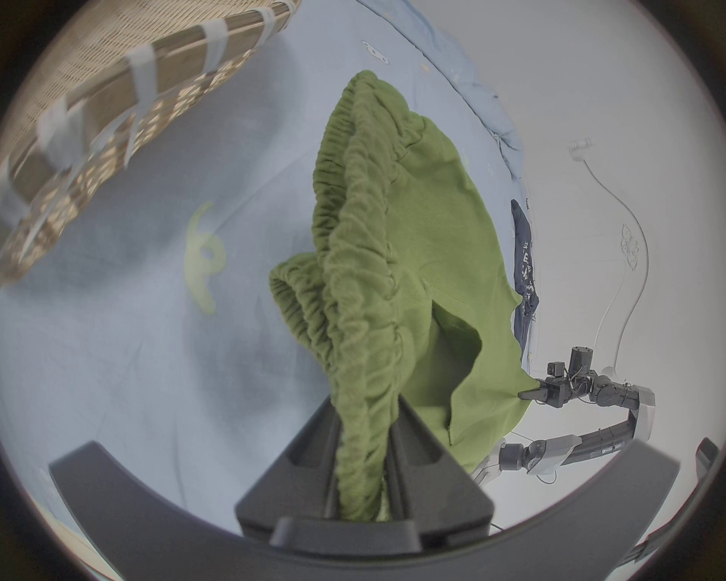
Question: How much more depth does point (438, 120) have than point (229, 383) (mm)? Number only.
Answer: 164

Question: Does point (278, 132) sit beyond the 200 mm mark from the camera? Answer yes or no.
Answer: No.

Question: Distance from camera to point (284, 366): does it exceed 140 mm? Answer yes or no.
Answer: No.

